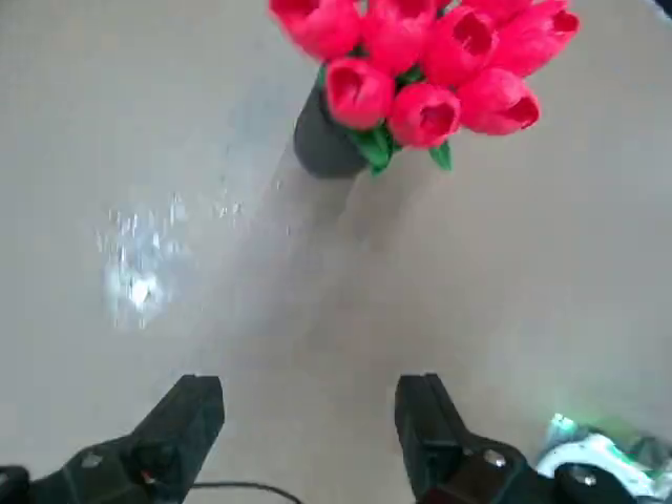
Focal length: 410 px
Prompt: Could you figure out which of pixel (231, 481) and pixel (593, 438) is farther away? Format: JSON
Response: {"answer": "pixel (593, 438)"}

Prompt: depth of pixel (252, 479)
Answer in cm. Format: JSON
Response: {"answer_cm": 50.9}

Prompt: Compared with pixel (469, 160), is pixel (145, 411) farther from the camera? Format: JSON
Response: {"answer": false}

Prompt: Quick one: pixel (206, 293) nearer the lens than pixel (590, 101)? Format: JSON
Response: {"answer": true}

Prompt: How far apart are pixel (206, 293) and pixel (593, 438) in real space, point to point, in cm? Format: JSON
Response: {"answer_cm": 60.4}

